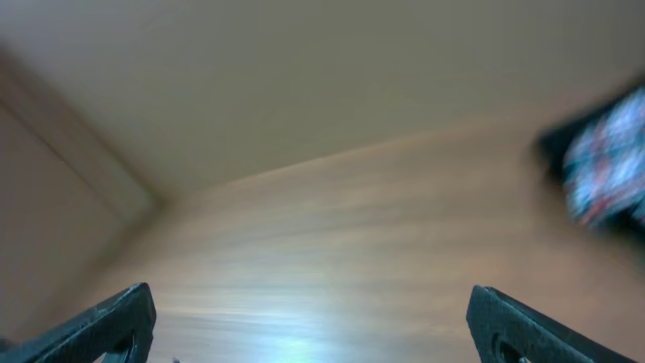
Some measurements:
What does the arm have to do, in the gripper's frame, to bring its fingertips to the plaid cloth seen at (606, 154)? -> 24.7 cm right, 2.5 cm down and 19.4 cm forward
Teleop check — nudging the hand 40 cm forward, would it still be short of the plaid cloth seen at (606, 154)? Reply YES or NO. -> NO
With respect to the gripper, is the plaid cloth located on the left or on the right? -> right
